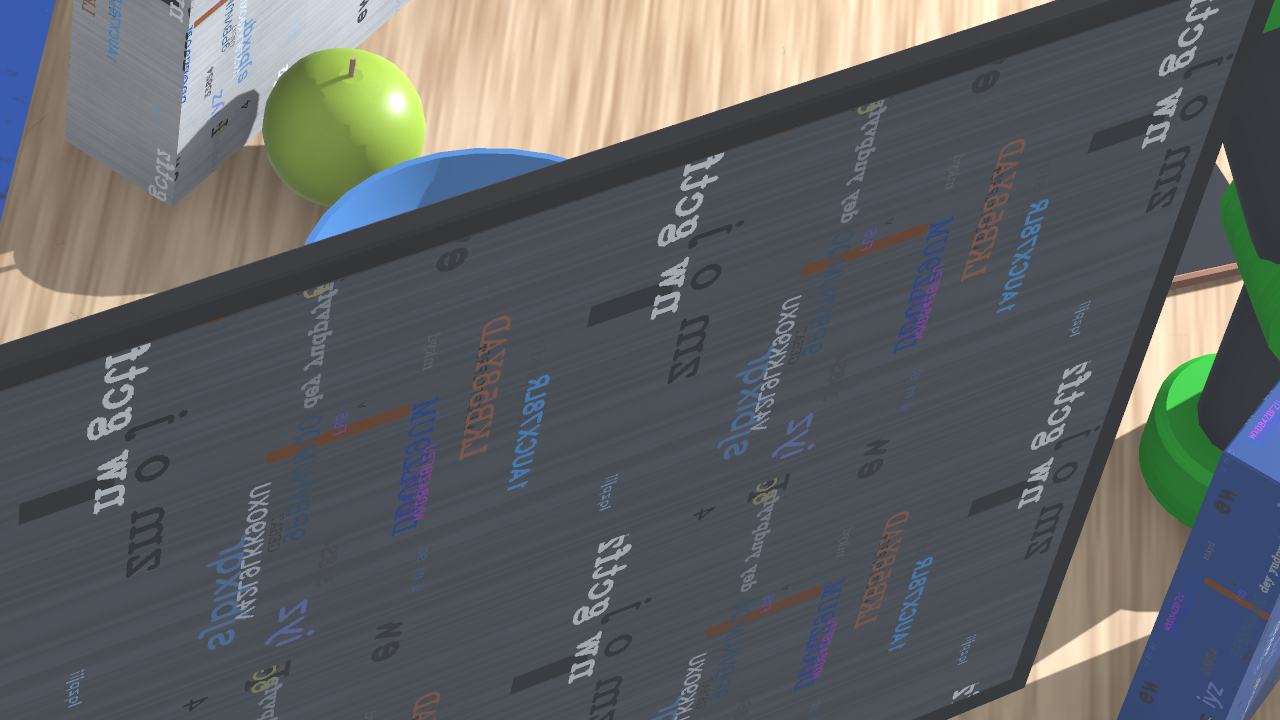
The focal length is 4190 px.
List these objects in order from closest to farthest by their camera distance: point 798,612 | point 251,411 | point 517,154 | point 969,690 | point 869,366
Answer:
point 251,411
point 869,366
point 798,612
point 969,690
point 517,154

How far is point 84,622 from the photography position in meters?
1.165

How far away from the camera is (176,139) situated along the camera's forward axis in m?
1.703

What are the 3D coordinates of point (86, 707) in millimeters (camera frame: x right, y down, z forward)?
(-158, 99, 1197)

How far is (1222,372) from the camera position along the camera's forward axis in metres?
1.666

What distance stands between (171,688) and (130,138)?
546 mm

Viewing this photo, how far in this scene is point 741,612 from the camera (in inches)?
53.67

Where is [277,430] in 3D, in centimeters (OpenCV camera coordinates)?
(-9.9, 1.9, 114.6)

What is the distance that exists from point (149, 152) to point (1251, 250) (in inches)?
17.79

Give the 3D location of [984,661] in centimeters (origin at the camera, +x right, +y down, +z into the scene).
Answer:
(12.2, 10.7, 148.5)

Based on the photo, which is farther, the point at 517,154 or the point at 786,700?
the point at 517,154

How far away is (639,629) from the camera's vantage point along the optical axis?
4.381 ft

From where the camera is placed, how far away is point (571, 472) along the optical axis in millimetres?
1243

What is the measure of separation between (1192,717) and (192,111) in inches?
18.56

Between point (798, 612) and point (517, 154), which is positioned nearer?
point (798, 612)

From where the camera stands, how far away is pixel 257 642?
122.0 centimetres

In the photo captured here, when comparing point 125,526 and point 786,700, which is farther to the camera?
point 786,700

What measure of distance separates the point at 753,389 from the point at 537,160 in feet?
1.508

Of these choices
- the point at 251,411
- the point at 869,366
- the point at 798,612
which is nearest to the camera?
the point at 251,411

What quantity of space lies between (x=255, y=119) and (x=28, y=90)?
38.68 inches

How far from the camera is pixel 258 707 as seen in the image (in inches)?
49.09

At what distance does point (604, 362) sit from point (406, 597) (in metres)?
0.099

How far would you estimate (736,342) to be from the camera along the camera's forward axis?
123.9 cm
